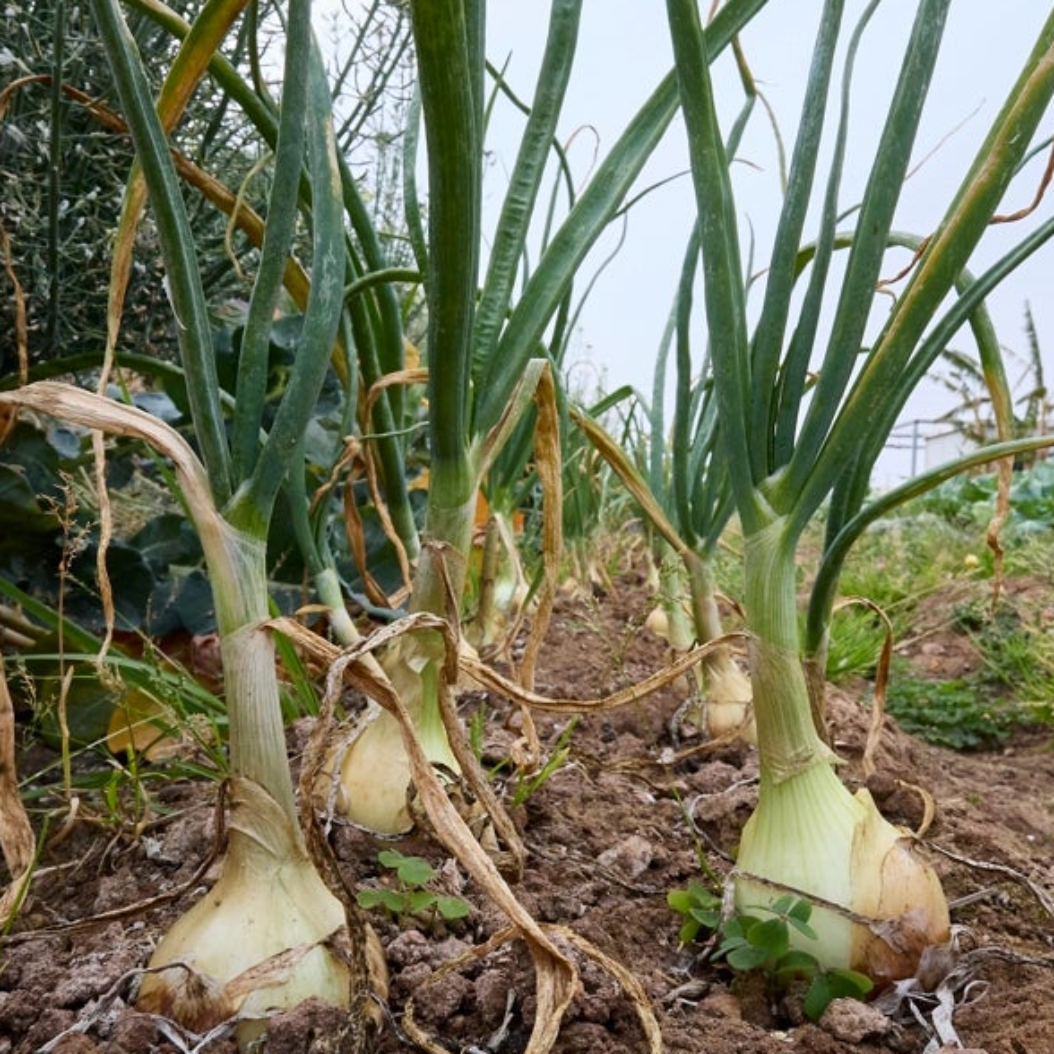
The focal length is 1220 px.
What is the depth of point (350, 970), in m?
0.372
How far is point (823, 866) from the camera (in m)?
0.443
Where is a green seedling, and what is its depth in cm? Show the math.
Location: (768, 945)
Endpoints: (671, 893), (864, 997)
Size in pixels = √((864 - 671)² + (997 - 893)²) = 219 px
True size ≈ 7.8 cm
Depth = focal length × true size / size in pixels = 1220 × 7.8 / 219 = 43.5 cm
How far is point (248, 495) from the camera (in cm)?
41.4
